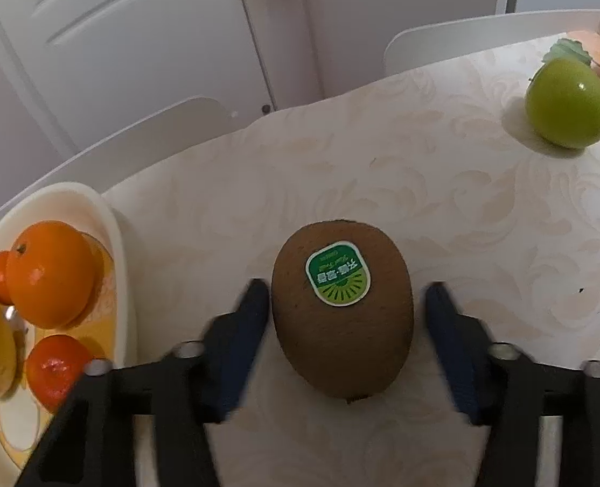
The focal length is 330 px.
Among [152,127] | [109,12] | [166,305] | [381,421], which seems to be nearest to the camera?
[381,421]

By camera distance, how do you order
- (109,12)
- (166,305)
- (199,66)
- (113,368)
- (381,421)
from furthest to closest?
(199,66) → (109,12) → (166,305) → (381,421) → (113,368)

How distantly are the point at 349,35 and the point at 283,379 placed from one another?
772mm

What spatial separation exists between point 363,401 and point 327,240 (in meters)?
0.060

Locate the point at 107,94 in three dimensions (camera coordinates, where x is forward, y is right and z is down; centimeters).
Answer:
(87.5, -65.1, -45.2)

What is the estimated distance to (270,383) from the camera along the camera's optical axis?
120mm

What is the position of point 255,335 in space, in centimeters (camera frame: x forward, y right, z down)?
(10.1, -1.4, 2.9)

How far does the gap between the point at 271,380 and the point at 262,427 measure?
0.020 meters

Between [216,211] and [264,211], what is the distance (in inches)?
1.04

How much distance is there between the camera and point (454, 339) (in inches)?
3.17

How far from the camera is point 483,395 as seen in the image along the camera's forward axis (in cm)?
6.3

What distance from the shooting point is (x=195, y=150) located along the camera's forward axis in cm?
18.9

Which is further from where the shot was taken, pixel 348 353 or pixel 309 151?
pixel 309 151

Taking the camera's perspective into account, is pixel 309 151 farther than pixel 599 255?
Yes

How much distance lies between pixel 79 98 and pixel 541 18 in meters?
1.181

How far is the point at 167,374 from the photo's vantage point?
73mm

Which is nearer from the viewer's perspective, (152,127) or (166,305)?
(166,305)

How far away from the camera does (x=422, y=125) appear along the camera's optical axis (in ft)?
0.558

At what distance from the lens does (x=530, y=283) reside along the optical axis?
0.114 meters

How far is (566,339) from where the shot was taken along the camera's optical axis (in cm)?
9.8

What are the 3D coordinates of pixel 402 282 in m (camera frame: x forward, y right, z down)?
(0.102, 0.032, 0.013)

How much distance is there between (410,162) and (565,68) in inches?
4.02

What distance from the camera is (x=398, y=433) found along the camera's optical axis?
100 mm
